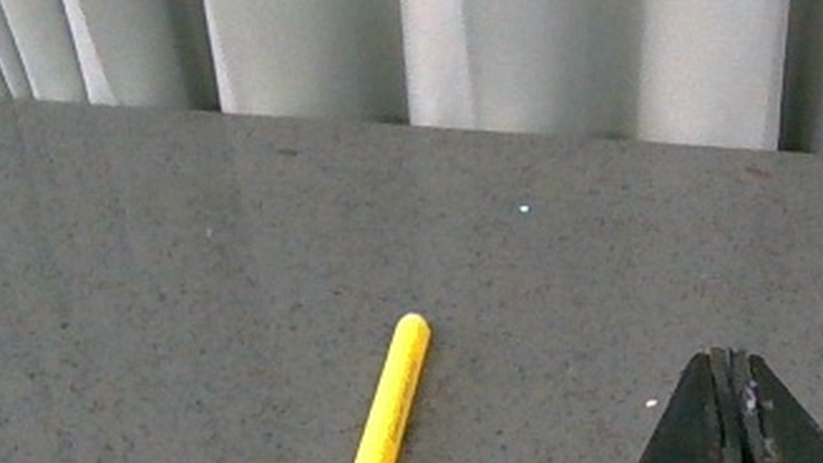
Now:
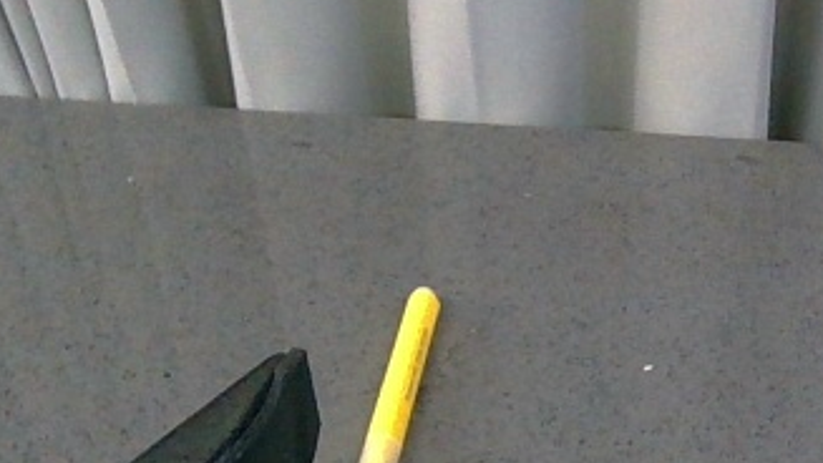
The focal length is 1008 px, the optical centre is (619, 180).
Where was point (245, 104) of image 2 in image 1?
[229, 107]
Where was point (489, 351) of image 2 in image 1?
[482, 383]
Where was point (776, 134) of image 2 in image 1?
[787, 144]
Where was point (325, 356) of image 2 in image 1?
[307, 387]
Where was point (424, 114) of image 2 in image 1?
[417, 120]
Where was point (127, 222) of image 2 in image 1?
[100, 236]
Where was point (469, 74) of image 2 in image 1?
[465, 77]
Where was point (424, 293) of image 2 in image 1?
[413, 319]
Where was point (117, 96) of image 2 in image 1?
[94, 98]
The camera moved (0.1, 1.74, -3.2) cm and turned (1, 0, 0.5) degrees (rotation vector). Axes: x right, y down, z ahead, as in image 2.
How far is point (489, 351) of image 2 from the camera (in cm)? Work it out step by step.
In image 1: (482, 383)
Lens distortion: small
Without the rotation = (482, 383) rotated by (-1, 0, -0.5) degrees = (483, 403)
Shift in y = 403 − 351 = 52 px
Pixels from centre = 403 − 180 = 223 px
Depth = (focal length × move down − pixels from centre × move ahead) / shift = (1008 × 1.74 − 223 × (-3.2)) / 52 = (1753.92 − (-713.6)) / 52 = 2467.52 / 52 = 47.5 cm
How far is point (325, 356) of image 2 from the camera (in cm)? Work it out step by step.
In image 1: (307, 387)
Lens distortion: small
Without the rotation = (307, 387) rotated by (-1, 0, -0.5) degrees = (308, 408)
Shift in y = 408 − 356 = 52 px
Pixels from centre = 408 − 180 = 228 px
Depth = (focal length × move down − pixels from centre × move ahead) / shift = (1008 × 1.74 − 228 × (-3.2)) / 52 = (1753.92 − (-729.6)) / 52 = 2483.52 / 52 = 47.8 cm
